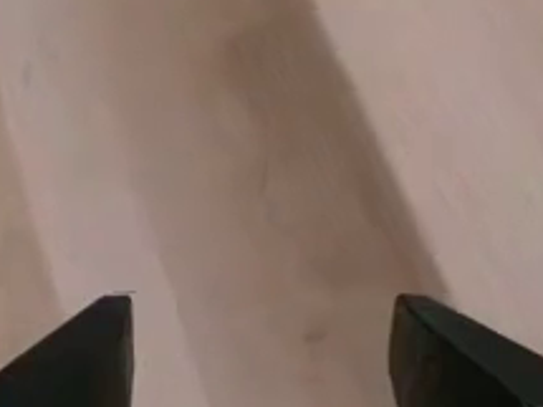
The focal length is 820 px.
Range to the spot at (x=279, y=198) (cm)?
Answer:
37.1
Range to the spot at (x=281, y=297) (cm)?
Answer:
35.3
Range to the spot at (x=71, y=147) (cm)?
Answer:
37.0
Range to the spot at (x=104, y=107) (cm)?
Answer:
38.0
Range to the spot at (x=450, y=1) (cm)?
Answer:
23.9
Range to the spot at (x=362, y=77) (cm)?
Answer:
22.6
